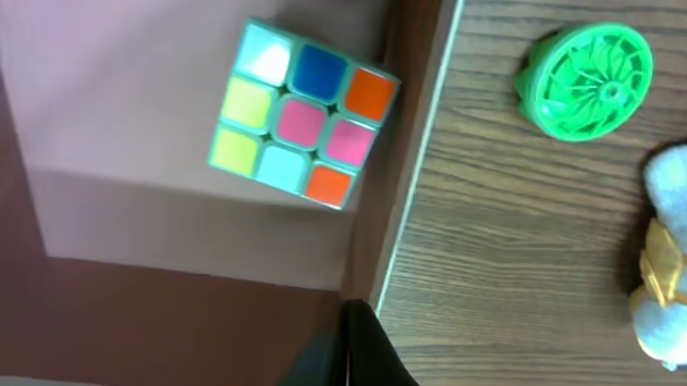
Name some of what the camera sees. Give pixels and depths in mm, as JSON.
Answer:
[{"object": "cube", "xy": [304, 114], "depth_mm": 127}, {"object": "container floor", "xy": [126, 106], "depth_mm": 181}, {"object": "wheel", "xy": [586, 81], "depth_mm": 156}]

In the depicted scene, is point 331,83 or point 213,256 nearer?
point 331,83

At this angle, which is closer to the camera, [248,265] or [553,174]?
[553,174]

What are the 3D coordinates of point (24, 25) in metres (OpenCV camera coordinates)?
(-0.151, -0.079, 0.165)

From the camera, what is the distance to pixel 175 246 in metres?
0.22

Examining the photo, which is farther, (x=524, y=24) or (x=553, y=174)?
(x=553, y=174)

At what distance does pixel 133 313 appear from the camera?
0.20 metres

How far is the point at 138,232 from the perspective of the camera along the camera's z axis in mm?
213

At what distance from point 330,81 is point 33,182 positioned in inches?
7.52

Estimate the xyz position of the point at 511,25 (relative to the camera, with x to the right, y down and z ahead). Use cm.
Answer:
(8.0, -8.0, 16.8)

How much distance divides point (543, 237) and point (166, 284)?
23.6cm

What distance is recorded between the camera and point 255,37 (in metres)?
0.12

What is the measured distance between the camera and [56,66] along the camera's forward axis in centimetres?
17.2

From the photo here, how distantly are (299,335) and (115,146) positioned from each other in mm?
148

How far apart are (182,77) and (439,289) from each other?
19.9 centimetres

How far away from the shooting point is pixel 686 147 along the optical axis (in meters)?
0.19

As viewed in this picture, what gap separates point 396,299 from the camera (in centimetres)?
23.9

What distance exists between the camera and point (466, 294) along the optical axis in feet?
0.78
